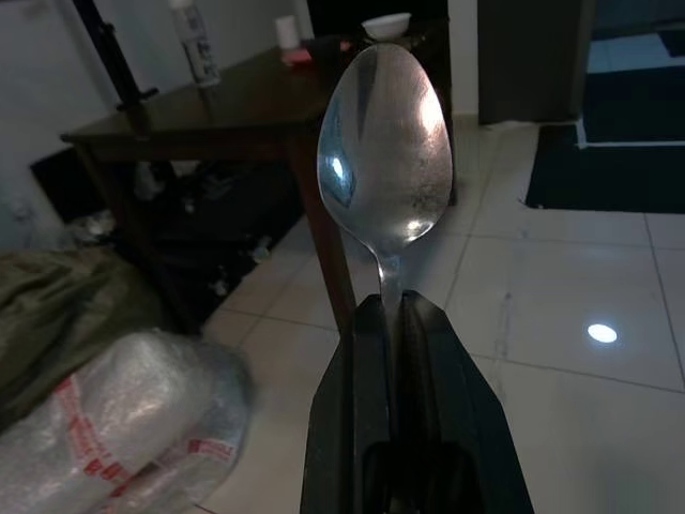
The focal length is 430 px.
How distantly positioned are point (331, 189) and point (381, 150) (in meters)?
0.018

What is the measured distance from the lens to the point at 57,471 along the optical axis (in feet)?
2.548

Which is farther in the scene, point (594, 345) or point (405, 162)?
point (594, 345)

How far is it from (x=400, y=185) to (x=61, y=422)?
0.966 metres

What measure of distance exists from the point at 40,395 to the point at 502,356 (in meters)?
1.042

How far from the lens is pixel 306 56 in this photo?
1.158 meters

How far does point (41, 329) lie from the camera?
0.889 m

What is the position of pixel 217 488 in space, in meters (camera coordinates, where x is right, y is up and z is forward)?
(-0.269, -0.505, 0.928)

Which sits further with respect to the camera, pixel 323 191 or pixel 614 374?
pixel 614 374

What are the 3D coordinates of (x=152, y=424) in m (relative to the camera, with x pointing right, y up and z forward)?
(-0.367, -0.331, 0.835)

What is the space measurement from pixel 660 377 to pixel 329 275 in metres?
0.766

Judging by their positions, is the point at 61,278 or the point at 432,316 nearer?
the point at 432,316

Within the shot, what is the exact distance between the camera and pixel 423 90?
4.71 inches

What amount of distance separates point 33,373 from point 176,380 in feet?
0.982

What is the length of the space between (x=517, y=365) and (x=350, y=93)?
107.3 cm

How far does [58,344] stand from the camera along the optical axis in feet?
3.035

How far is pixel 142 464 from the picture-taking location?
841 mm

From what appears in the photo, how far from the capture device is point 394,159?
0.115 metres

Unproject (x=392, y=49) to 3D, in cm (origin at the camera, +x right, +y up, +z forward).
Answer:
(1.4, 5.9, 12.6)

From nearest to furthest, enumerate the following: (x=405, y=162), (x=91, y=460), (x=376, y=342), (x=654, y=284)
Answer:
1. (x=376, y=342)
2. (x=405, y=162)
3. (x=91, y=460)
4. (x=654, y=284)

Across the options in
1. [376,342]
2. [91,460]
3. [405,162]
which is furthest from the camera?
[91,460]

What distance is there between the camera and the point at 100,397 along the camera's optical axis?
32.87 inches

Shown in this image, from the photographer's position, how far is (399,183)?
0.377ft
